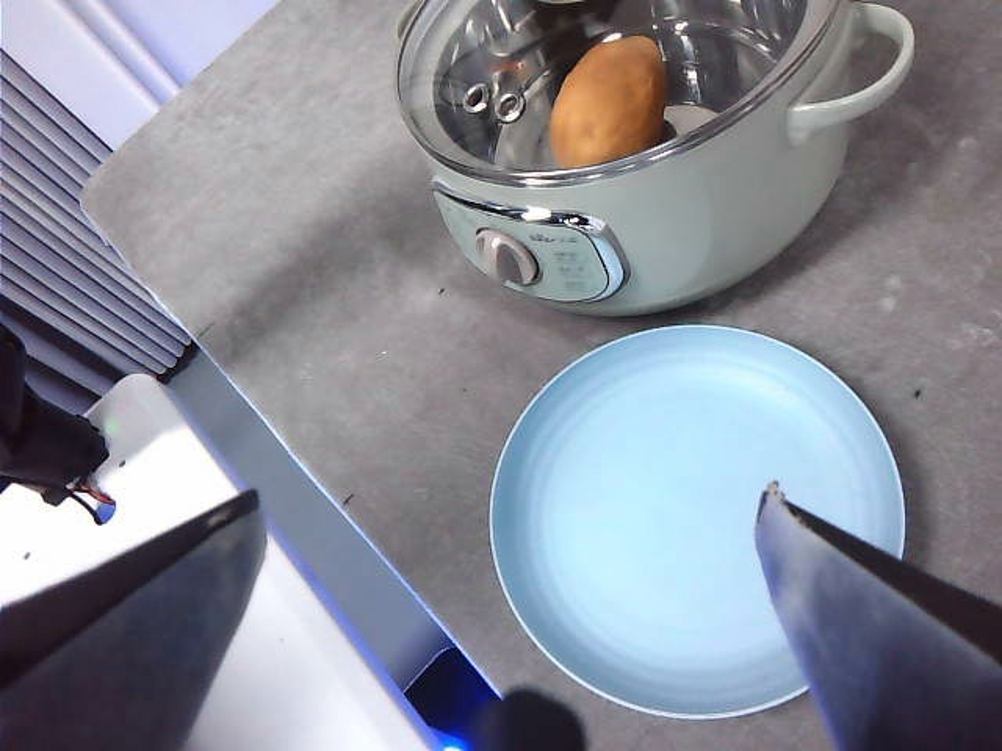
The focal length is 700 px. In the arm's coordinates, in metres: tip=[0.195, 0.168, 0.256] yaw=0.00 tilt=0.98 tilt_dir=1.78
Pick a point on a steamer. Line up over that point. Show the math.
Steamer: pixel (658, 174)
Spot straight below the gripper: (657, 701)
Error right in the image ≈ 0.035 m
Error up in the image ≈ 0.200 m
Image right, in the arm's axes = (cos(yaw), sin(yaw)) = (cos(0.00), sin(0.00)) = (1.000, 0.000)
Image up, in the arm's axes = (-sin(yaw), cos(yaw)) = (0.000, 1.000)
Move = error right · image right + error up · image up = 0.035 · (1.000, 0.000) + 0.200 · (0.000, 1.000) = (0.035, 0.200) m
Target = tip + move = (0.195, 0.168) + (0.035, 0.200) = (0.230, 0.368) m
Length of the move = √(0.035² + 0.200²) = 0.203 m
Lined up before moving (within 0.02 m)? 0.203 ≥ 0.02, so no
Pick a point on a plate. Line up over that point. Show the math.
Plate: pixel (697, 518)
Spot straight below the gripper: (657, 701)
Error right in the image ≈ 0.029 m
Error up in the image ≈ 0.085 m
Image right, in the arm's axes = (cos(yaw), sin(yaw)) = (cos(0.00), sin(0.00)) = (1.000, 0.000)
Image up, in the arm's axes = (-sin(yaw), cos(yaw)) = (0.000, 1.000)
Move = error right · image right + error up · image up = 0.029 · (1.000, 0.000) + 0.085 · (0.000, 1.000) = (0.029, 0.085) m
Target = tip + move = (0.195, 0.168) + (0.029, 0.085) = (0.224, 0.253) m
Length of the move = √(0.029² + 0.085²) = 0.090 m
Lined up before moving (within 0.02 m)? 0.090 ≥ 0.02, so no
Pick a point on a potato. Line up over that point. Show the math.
Potato: pixel (609, 102)
Spot straight below the gripper: (657, 701)
Error right in the image ≈ 0.016 m, after correcting for the viewing angle (in raw pixels, the point is left of the landing spot)
Error up in the image ≈ 0.284 m
Image right, in the arm's axes = (cos(yaw), sin(yaw)) = (cos(0.00), sin(0.00)) = (1.000, 0.000)
Image up, in the arm's axes = (-sin(yaw), cos(yaw)) = (0.000, 1.000)
Move = error right · image right + error up · image up = 0.016 · (1.000, 0.000) + 0.284 · (0.000, 1.000) = (0.016, 0.284) m
Target = tip + move = (0.195, 0.168) + (0.016, 0.284) = (0.211, 0.452) m
Length of the move = √(0.016² + 0.284²) = 0.284 m
Lined up before moving (within 0.02 m)? 0.284 ≥ 0.02, so no
